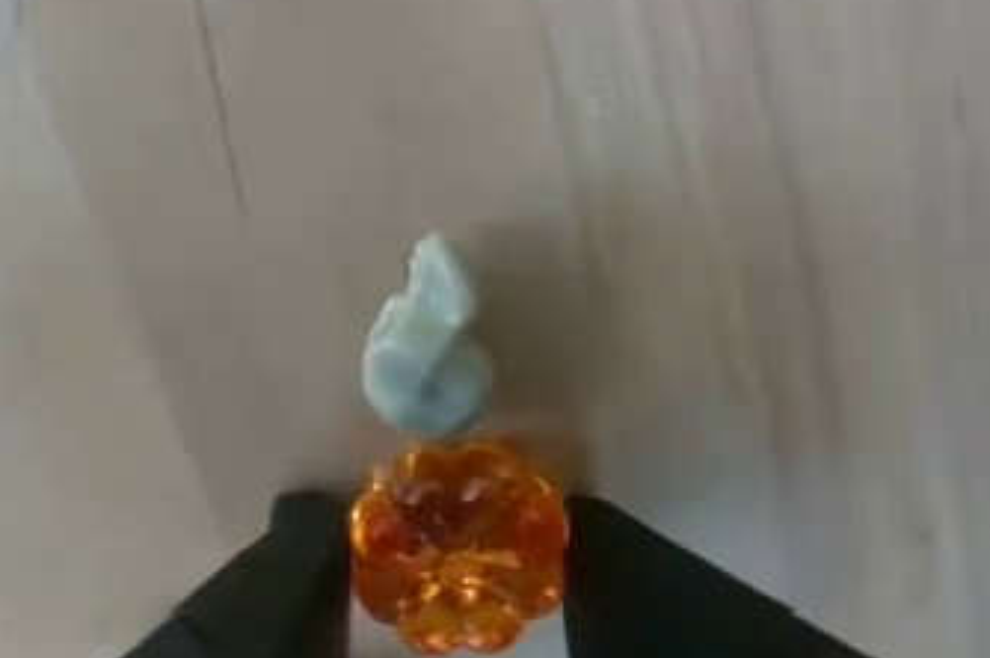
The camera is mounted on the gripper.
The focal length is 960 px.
approx. length of the pale ghost-shaped trinket near (431, 345) (inches): 0.7
the tiny orange pumpkin trinket near (457, 543) range from camera (inches): 3.4
3D dist the tiny orange pumpkin trinket near (457, 543) to the pale ghost-shaped trinket near (431, 345) (inches): 0.7
